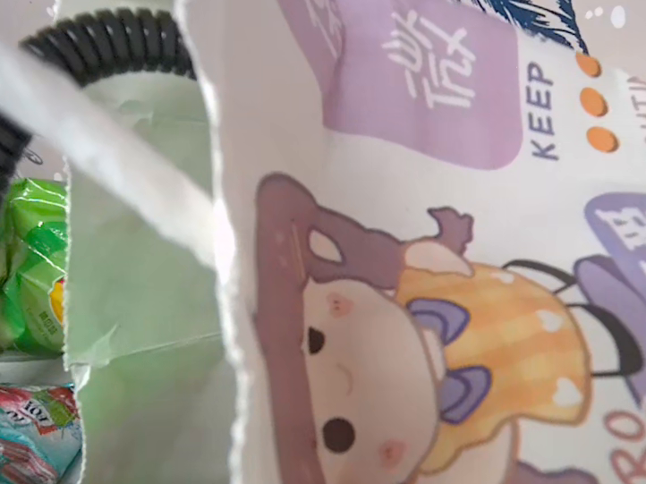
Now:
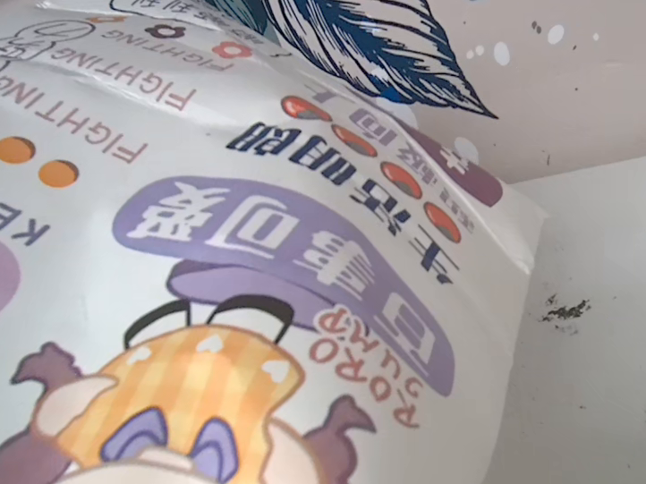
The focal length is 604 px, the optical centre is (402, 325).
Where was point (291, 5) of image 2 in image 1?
out of view
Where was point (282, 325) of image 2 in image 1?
moved
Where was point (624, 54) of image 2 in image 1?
out of view
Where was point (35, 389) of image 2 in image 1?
moved
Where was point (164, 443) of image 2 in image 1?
moved
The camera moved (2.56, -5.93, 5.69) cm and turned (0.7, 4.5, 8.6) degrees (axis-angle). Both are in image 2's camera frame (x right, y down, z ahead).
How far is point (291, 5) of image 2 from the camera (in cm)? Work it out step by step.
In image 1: out of view, so can't triangulate
Depth by eye ≈ 43.5 cm
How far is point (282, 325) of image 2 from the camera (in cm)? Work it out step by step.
In image 1: it moved, so can't triangulate
Depth by eye ≈ 11.5 cm
